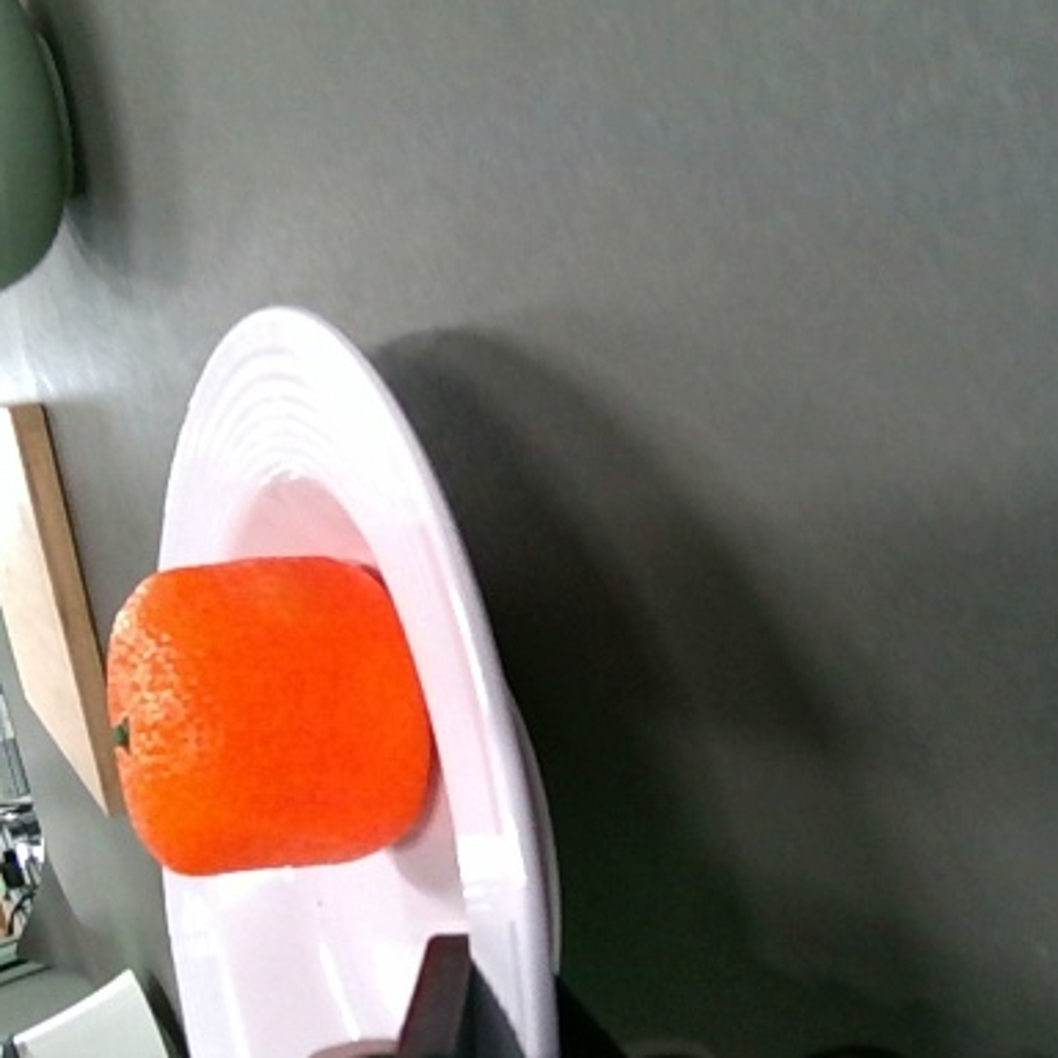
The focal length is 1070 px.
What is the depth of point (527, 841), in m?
0.12
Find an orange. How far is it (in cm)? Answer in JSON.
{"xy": [265, 690], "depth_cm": 18.1}
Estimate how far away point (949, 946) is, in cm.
12.9
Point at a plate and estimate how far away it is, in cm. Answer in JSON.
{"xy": [301, 461], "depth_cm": 18.8}
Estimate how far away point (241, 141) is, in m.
0.25
